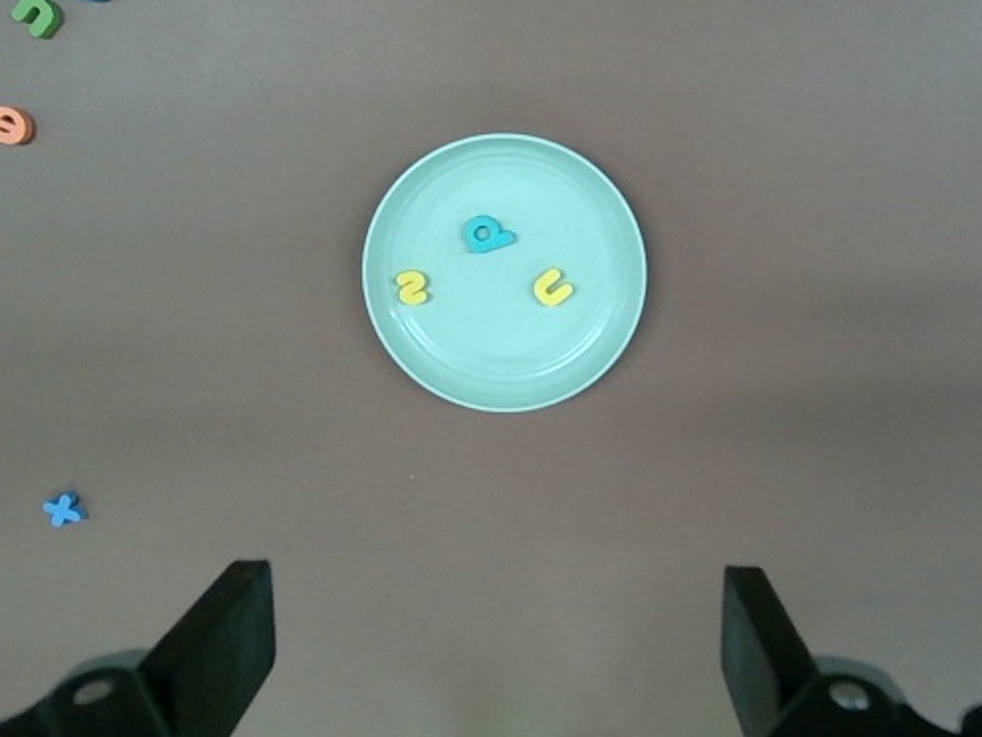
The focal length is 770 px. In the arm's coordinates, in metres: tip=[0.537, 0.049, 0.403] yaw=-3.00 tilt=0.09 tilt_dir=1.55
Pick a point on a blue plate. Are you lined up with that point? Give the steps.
Blue plate: at (503, 262)
Going straight down, the gripper lands at: (542, 274)
Gap right in the image: about -0.028 m
Gap up in the image: about 0.008 m
Image right, in the arm's axes = (cos(yaw), sin(yaw)) = (cos(-3.00), sin(-3.00)) = (-0.990, -0.141)
Image up, in the arm's axes = (-sin(yaw), cos(yaw)) = (0.141, -0.990)
Move = gap right * image right + gap up * image up = -0.028 * (-0.990, -0.141) + 0.008 * (0.141, -0.990) = (0.029, -0.004) m
Target = tip + move = (0.537, 0.049) + (0.029, -0.004) = (0.566, 0.045) m
Distance to move = sqrt(0.029^2 + (-0.004)^2) = 0.029 m
Lined up (within 0.02 m)? 0.029 >= 0.02, so no
